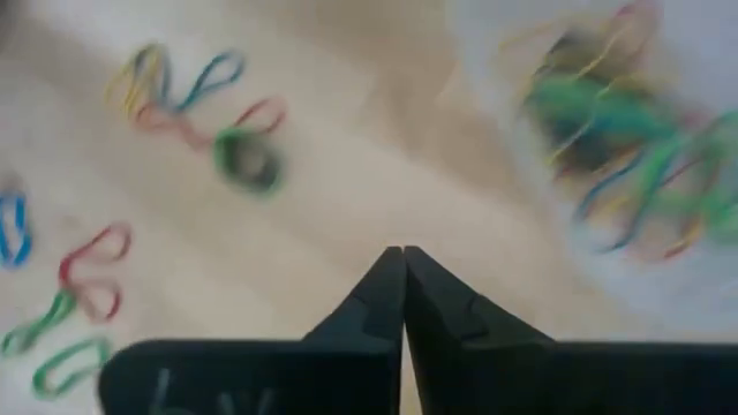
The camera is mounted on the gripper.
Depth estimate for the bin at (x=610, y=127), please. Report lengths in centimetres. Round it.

23 cm

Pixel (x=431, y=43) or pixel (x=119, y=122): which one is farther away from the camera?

pixel (x=119, y=122)

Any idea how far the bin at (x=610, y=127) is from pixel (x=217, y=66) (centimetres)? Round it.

31 cm

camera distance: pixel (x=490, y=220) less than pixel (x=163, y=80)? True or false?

true

